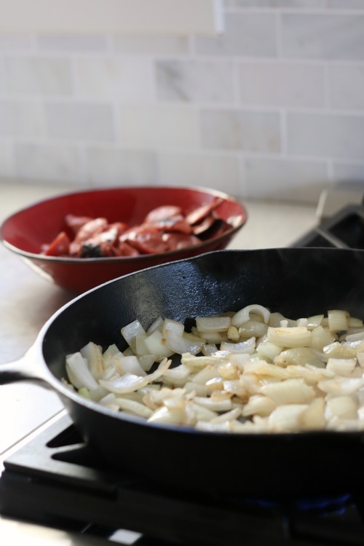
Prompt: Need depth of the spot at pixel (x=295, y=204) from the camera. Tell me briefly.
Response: 2.10 m from the camera.

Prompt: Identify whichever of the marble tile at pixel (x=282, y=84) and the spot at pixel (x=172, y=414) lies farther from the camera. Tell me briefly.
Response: The marble tile at pixel (x=282, y=84) is further.

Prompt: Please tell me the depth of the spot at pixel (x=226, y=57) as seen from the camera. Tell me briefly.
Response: About 2.05 m from the camera.

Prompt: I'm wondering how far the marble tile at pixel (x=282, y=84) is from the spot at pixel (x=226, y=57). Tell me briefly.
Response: 0.11 m

